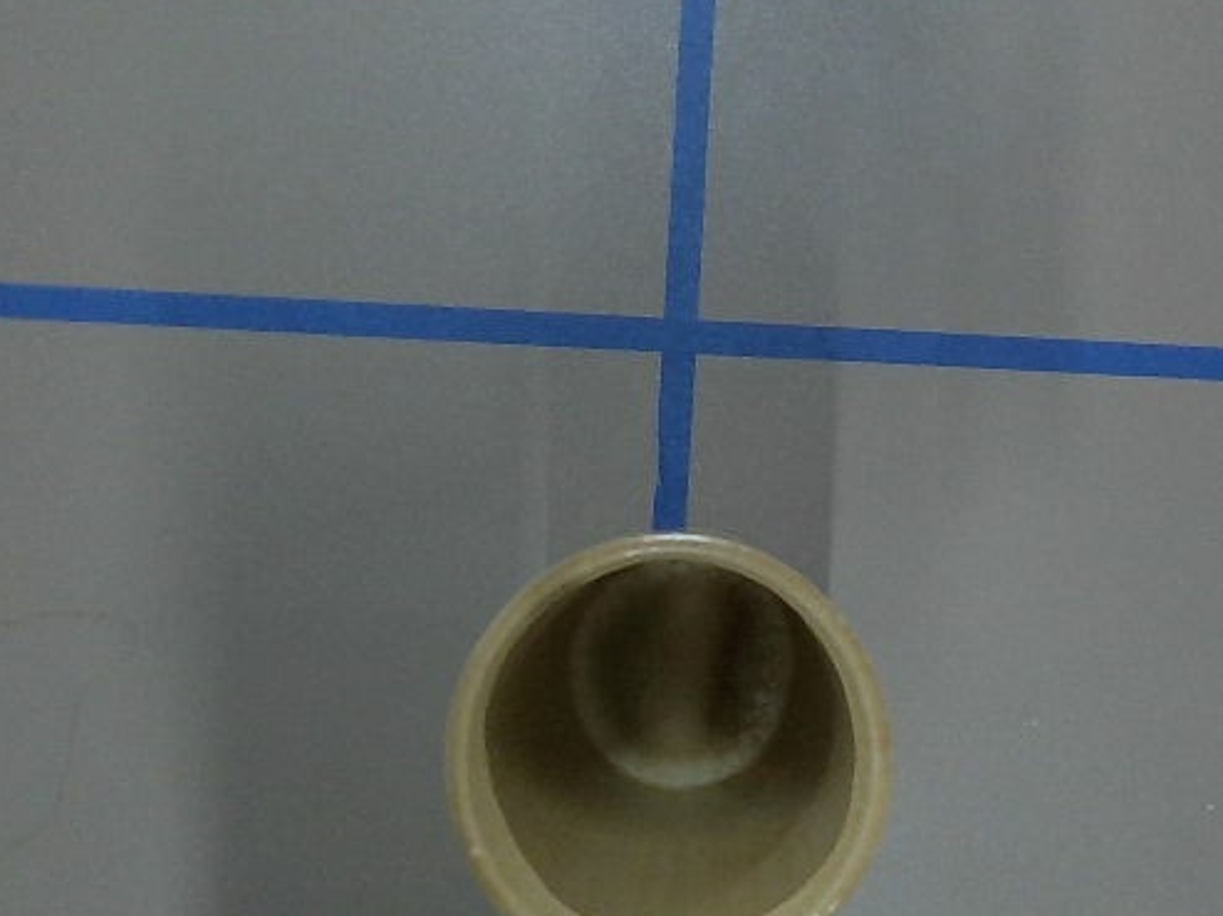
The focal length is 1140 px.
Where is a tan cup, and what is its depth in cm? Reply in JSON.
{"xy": [669, 738], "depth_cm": 32.8}
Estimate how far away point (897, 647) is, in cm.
33.9
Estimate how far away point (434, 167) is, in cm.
33.6
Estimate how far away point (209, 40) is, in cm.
33.4
